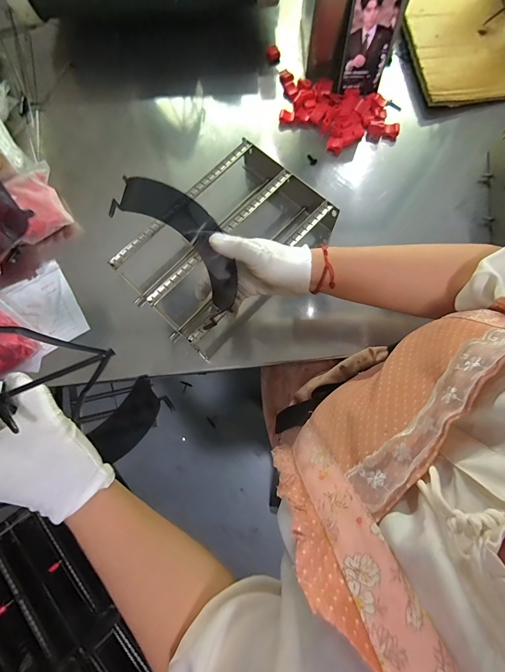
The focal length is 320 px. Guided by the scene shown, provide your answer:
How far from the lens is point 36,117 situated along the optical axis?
0.62m

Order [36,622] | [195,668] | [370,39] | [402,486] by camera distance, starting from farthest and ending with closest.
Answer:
[36,622] → [370,39] → [195,668] → [402,486]

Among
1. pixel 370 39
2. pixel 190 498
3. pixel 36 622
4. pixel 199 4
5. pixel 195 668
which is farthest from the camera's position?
pixel 190 498

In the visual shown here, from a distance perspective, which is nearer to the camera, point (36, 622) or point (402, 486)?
point (402, 486)

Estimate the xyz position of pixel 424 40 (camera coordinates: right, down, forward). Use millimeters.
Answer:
(330, -566, 615)

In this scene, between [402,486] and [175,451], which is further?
[175,451]

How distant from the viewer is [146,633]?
0.880ft

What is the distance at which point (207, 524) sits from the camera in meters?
1.23

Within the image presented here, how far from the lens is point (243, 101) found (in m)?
0.63

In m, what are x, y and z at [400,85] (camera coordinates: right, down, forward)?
(0.283, -0.479, 0.613)

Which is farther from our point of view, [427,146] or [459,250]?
[427,146]

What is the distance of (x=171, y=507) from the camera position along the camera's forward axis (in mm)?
1219

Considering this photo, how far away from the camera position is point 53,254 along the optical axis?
1.869 feet

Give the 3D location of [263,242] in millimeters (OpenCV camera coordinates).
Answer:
(12, -100, 344)

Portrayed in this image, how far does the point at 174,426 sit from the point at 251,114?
43.41 inches

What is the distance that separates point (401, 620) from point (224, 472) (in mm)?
1242

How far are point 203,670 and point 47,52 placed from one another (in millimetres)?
993

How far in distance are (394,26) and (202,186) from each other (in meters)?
0.41

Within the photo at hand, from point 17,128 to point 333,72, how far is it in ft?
2.00

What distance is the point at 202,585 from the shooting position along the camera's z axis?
291 mm

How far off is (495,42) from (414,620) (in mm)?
926

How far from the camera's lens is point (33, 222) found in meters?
0.53

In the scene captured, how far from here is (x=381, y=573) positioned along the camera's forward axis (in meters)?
0.18
